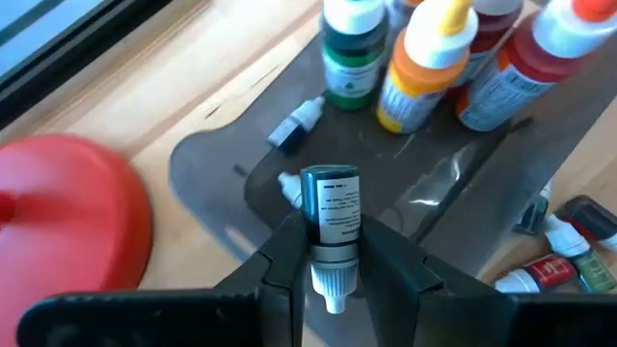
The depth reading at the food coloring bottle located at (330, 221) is 93 millimetres.
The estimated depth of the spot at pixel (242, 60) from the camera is 246 millimetres.
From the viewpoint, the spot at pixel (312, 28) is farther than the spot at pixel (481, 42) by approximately 91 millimetres.
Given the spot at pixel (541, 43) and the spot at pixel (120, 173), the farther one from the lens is the spot at pixel (120, 173).
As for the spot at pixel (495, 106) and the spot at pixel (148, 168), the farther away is the spot at pixel (148, 168).
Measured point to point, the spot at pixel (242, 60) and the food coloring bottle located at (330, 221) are 195 millimetres apart.
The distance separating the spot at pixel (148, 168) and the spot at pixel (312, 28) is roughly 167 millimetres.
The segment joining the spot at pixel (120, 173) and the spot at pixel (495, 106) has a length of 246 millimetres.
